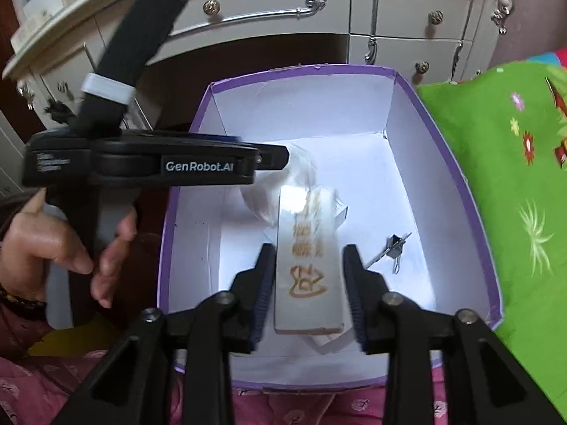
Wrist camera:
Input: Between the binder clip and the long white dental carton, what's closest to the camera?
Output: long white dental carton
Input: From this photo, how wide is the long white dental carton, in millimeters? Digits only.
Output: 30
